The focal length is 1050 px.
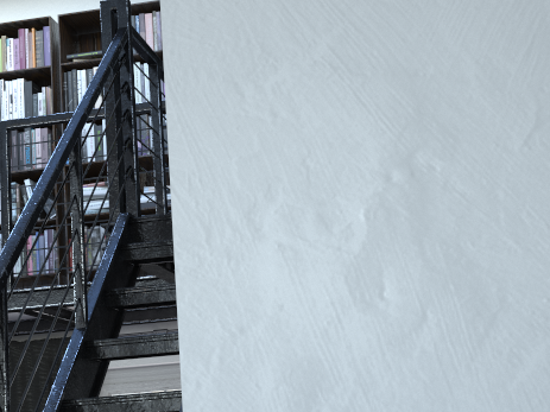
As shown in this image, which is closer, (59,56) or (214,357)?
(214,357)

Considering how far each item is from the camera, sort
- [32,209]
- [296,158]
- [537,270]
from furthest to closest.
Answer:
[32,209] → [296,158] → [537,270]

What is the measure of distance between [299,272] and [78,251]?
7.45 ft

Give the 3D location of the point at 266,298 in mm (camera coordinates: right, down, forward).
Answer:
(-7, 80, 904)

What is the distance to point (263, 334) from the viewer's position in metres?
0.90

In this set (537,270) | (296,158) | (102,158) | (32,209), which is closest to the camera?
(537,270)

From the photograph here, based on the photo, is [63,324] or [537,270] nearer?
[537,270]

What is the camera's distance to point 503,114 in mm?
900

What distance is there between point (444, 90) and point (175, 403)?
2019 millimetres

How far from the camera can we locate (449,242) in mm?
885

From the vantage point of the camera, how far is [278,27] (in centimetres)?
95

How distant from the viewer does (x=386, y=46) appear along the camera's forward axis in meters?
0.93

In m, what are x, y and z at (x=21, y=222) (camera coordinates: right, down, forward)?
(-0.65, 0.04, 2.72)

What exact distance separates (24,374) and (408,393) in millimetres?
5092

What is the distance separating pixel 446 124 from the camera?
0.91 meters

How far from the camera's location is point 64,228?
5.72 metres

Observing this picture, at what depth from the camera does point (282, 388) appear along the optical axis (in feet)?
2.91

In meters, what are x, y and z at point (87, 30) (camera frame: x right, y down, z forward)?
(-1.07, -1.00, 6.09)

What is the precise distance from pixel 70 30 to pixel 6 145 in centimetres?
121

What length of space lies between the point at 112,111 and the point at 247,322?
294 centimetres

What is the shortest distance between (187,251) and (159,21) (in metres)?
4.99

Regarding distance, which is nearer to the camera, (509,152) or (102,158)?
(509,152)

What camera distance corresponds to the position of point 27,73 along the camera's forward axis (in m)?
5.89
